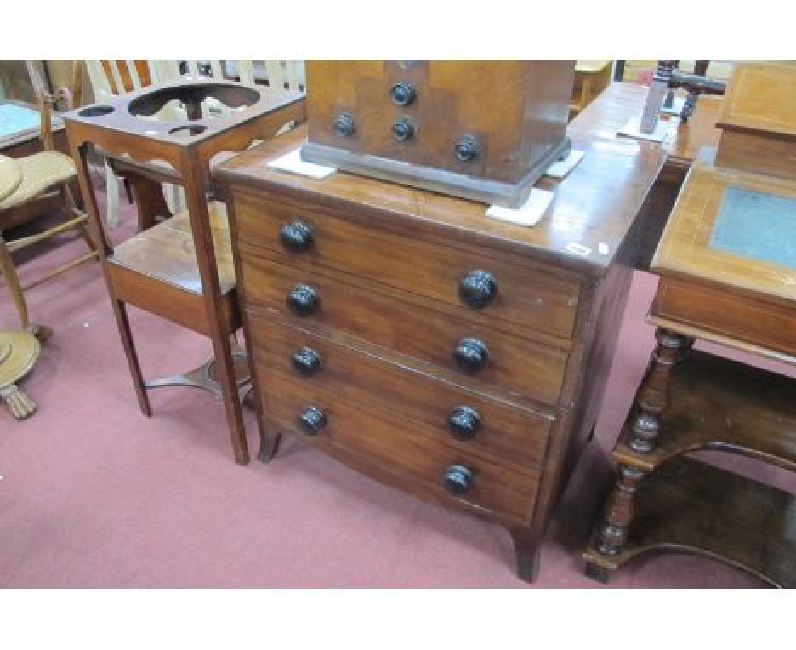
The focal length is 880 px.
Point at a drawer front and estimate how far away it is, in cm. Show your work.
Location: (412, 266)
Edge pixels: (235, 215), (575, 310)
Apparent span = √((575 − 235)² + (310 − 215)²) = 353 px
Physical span ≈ 64.3 cm
Depth = focal length × physical span / apparent span = 880 × 64.3 / 353 = 160.3 cm
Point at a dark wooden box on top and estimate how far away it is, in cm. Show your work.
Location: (441, 123)
Edge pixels: (308, 116), (563, 130)
Apparent span = √((563 − 308)² + (130 − 116)²) = 255 px
Physical span ≈ 45.3 cm
Depth = focal length × physical span / apparent span = 880 × 45.3 / 255 = 156.3 cm
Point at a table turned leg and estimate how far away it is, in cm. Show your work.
Location: (642, 446)
Edge pixels: (596, 579), (674, 332)
Apparent span = √((674 − 596)² + (579 − 332)²) = 259 px
Physical span ≈ 50.2 cm
Depth = focal length × physical span / apparent span = 880 × 50.2 / 259 = 170.6 cm
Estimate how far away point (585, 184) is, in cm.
163.3
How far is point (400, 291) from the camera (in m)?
1.649
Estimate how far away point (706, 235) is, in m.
1.492
